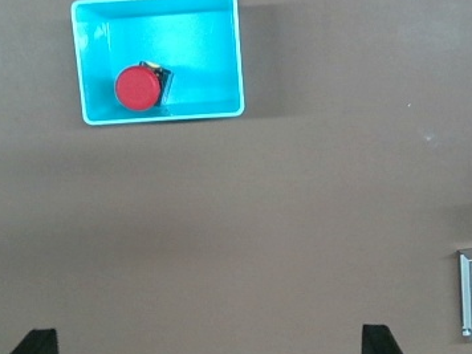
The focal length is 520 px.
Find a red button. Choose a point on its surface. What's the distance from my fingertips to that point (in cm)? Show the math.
Where the fingertips would meet: pixel (213, 339), depth ≈ 16.4 cm
Red button: pixel (137, 86), depth ≈ 44.0 cm
Ahead = object depth − fingertip depth = 44.0 − 16.4 = 27.6 cm
Right of the fingertips ≈ -8.2 cm
Down from the fingertips ≈ -11.2 cm
Total distance = √(ahead² + right² + down²) = √(27.6² + (-8.2)² + (-11.2)²) = 30.9 cm
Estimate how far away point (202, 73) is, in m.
0.515
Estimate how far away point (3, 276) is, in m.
0.557
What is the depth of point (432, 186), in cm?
52.4
